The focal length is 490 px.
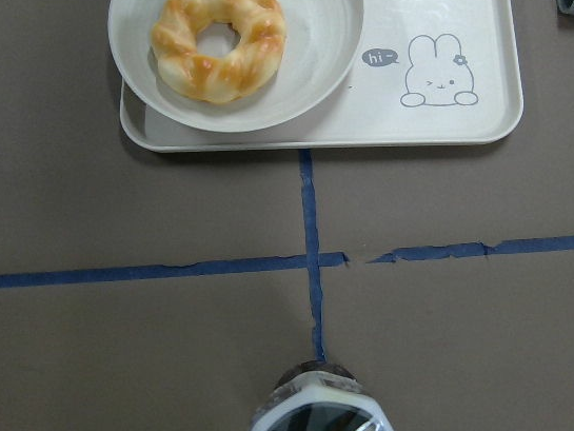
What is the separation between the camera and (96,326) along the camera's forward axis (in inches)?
14.01

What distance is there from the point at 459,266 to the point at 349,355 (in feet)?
0.34

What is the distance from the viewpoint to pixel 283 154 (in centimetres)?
37.8

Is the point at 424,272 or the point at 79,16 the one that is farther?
the point at 79,16

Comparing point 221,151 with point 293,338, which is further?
point 221,151

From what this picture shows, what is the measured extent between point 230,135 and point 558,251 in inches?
10.17

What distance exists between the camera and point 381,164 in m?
0.37

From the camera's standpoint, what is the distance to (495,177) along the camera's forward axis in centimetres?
36.4

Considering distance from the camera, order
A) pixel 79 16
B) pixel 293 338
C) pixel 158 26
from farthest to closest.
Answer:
pixel 79 16 > pixel 158 26 > pixel 293 338

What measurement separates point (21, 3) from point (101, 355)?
307mm

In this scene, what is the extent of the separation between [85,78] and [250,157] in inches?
6.03

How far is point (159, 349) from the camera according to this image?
35.0cm

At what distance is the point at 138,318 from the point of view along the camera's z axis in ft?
1.17

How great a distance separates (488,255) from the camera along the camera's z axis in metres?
0.35

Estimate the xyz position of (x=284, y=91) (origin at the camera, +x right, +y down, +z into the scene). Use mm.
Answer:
(-2, -97, 383)

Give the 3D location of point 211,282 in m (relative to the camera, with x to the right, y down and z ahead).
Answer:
(-0.055, 0.049, 0.358)

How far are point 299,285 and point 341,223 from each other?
0.181 ft

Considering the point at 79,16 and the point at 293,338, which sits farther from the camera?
the point at 79,16

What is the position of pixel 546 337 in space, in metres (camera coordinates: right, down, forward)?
(0.182, 0.086, 0.336)

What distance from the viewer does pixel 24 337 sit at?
35.7cm

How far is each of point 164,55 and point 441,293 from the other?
0.886 feet

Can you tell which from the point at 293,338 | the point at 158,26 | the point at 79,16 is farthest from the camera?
the point at 79,16

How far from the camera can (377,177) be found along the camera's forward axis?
1.211 feet
